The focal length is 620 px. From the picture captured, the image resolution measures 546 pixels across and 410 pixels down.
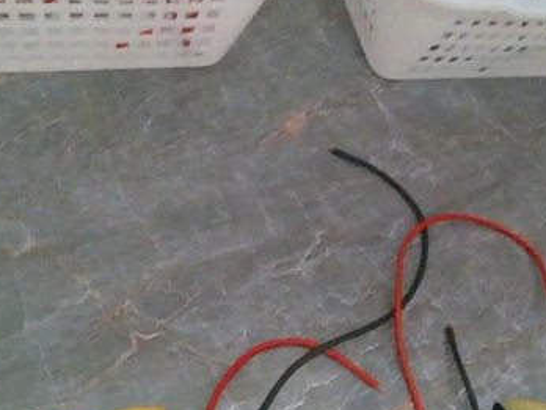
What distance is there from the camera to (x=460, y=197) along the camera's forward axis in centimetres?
35.9

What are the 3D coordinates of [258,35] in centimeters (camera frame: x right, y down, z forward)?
(-0.9, -10.6, 38.9)

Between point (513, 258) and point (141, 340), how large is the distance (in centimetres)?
20.9

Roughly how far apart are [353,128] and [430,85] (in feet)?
0.237

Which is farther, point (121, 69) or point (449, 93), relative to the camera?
point (449, 93)

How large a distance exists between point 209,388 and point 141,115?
151 millimetres

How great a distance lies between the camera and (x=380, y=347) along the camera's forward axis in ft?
0.988

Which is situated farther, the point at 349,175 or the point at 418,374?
the point at 349,175

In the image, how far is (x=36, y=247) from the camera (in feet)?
0.957

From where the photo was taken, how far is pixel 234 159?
1.113 feet

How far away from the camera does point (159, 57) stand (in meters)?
0.337

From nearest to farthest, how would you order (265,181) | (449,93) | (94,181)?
(94,181) → (265,181) → (449,93)

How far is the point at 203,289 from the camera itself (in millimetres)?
298

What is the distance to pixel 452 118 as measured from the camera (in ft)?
1.281

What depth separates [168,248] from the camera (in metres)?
0.305

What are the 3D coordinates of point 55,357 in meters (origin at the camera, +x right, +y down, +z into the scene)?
(-0.092, 0.065, 0.269)

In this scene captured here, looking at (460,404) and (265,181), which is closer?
(460,404)

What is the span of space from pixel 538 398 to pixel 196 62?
0.839 ft

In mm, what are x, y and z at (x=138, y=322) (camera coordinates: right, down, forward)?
(-60, 53, 284)

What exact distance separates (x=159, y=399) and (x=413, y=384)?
11.9 centimetres

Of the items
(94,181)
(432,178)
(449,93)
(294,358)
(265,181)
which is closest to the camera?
(294,358)

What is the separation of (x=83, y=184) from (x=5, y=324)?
0.076 metres

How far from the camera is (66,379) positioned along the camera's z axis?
0.873ft
